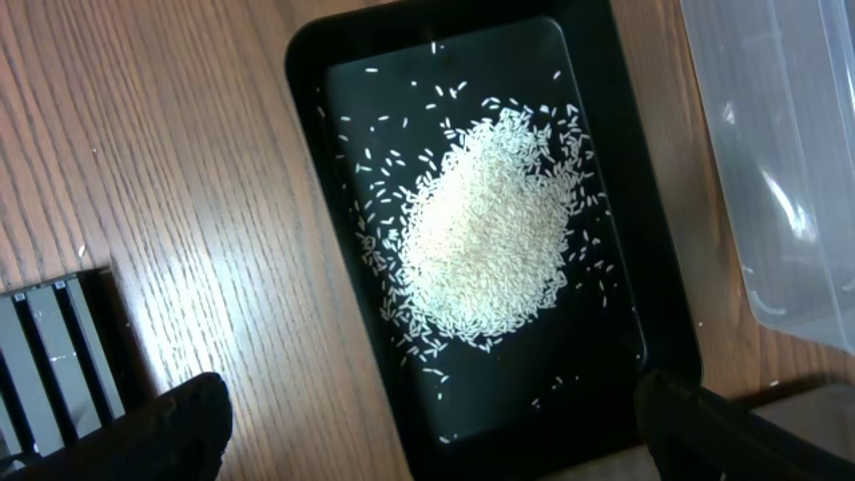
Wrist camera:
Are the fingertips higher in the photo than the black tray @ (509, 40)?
No.
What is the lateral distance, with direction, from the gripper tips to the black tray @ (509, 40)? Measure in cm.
Right by 5.0cm.
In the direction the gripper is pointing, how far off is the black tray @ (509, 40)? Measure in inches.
9.2in.
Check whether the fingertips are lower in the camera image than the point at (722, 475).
No.
